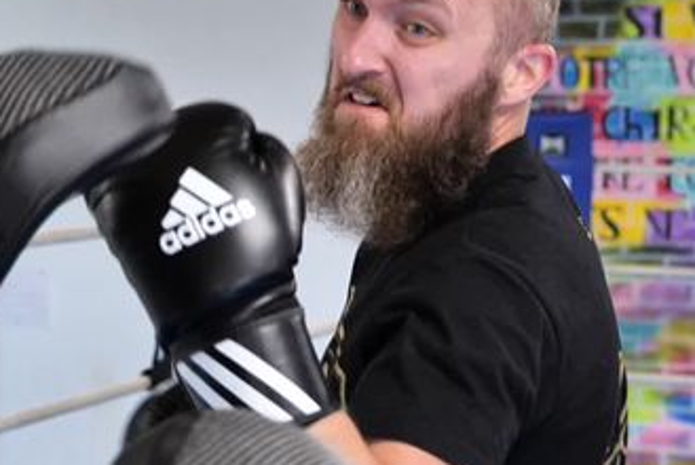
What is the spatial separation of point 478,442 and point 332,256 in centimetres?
255

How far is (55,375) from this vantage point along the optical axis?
4.01 metres

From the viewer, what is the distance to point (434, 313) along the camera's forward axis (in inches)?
43.6

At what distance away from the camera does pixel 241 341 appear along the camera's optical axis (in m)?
1.09

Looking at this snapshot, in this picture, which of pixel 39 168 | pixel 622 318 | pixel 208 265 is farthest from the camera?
pixel 622 318

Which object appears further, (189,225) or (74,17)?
(74,17)

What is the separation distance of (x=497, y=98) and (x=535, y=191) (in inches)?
4.4

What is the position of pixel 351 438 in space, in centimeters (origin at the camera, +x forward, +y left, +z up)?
(103, 0, -12)

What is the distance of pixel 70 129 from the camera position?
0.89 meters

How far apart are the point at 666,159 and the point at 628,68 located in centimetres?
20

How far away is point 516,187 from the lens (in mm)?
1277

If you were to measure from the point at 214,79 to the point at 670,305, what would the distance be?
108 centimetres

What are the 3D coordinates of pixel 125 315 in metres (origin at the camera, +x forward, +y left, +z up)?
(3.88, 0.49, -0.19)

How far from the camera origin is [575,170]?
358 centimetres

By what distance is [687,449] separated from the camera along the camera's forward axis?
355cm

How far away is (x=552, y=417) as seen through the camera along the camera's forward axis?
1.19m

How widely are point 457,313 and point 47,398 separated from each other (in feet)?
10.0

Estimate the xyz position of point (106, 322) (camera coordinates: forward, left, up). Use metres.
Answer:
(3.90, 0.54, -0.20)

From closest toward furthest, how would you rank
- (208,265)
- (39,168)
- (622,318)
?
(39,168) → (208,265) → (622,318)

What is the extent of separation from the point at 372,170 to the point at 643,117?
7.42 ft

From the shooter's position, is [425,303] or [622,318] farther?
[622,318]

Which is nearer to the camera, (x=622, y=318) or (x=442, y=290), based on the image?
(x=442, y=290)

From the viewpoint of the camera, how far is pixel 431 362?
1.08 m
